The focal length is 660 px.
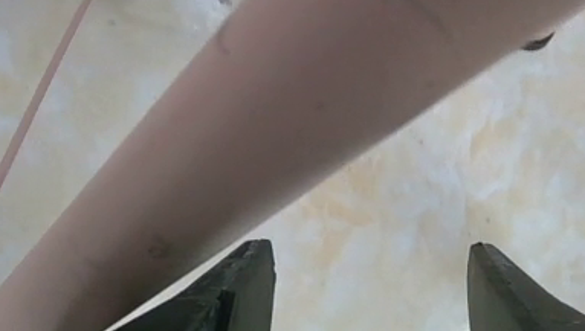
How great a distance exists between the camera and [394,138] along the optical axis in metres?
0.299

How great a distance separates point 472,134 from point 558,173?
0.061 metres

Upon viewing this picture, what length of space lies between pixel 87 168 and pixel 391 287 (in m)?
0.144

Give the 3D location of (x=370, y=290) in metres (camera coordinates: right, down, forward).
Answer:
(0.036, 0.058, 0.301)

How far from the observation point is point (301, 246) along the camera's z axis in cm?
28.7

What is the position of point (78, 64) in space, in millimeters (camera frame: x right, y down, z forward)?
(-76, -36, 248)

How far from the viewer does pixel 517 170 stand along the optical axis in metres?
0.326

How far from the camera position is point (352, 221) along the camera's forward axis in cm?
29.5

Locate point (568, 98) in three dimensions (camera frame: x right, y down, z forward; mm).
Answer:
(146, -36, 336)

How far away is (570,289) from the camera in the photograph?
0.348m

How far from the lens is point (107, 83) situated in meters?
0.253

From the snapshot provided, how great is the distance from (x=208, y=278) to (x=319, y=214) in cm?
17.1

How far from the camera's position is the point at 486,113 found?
316 mm

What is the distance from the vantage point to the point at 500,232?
0.326m

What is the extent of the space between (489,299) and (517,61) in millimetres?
232

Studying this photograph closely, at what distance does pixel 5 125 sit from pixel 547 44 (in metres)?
0.249

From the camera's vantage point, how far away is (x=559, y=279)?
344 mm
